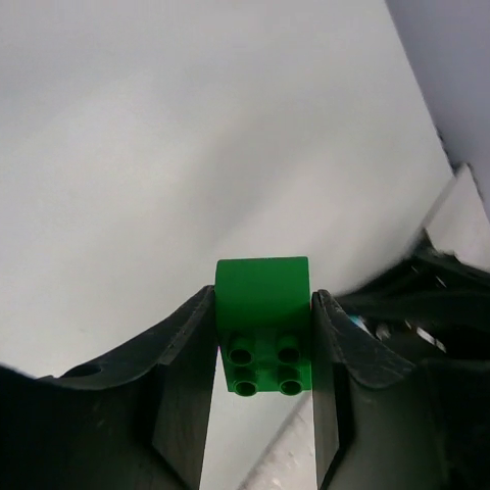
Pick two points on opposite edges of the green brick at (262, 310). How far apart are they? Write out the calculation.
Real size: about 4.8 cm
Edges: (261, 259), (264, 391)
Size in pixels = sqrt((264 - 261)^2 + (391 - 259)^2) = 132 px
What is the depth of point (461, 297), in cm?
22.6
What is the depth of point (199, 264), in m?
0.409
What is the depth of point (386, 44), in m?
0.583
